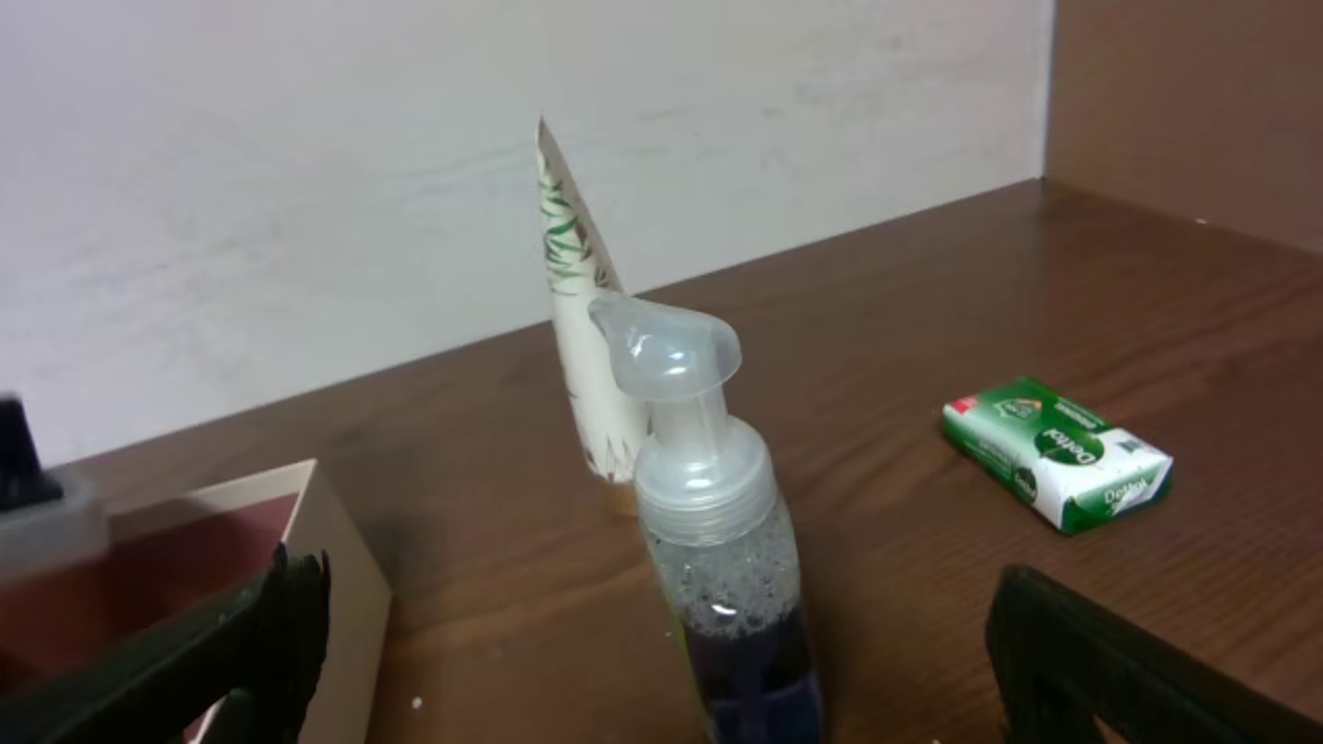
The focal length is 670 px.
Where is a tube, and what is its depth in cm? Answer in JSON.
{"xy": [579, 329], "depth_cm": 31.8}
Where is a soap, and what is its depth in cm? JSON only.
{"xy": [1059, 451], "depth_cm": 30.7}
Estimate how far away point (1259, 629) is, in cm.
24.5
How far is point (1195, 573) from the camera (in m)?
0.27
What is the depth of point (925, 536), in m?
0.32
